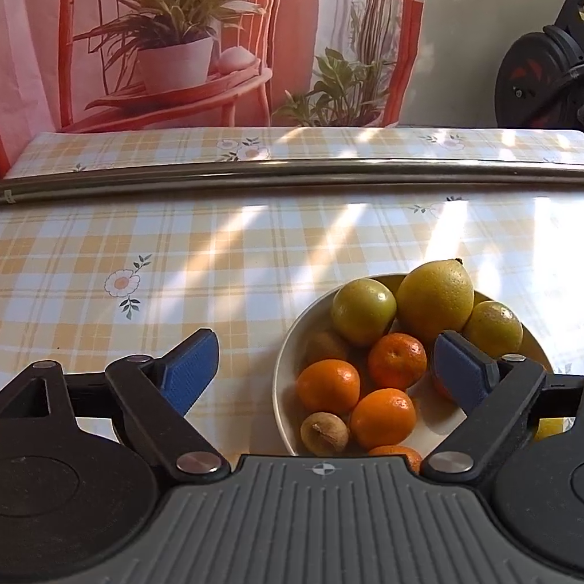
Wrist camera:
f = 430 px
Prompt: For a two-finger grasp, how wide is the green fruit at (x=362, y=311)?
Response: I'd estimate 1.8 in.

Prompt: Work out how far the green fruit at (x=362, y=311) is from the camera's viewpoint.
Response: About 10.9 in from the camera.

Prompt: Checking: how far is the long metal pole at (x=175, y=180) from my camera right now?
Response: It's roughly 16.1 in from the lens.

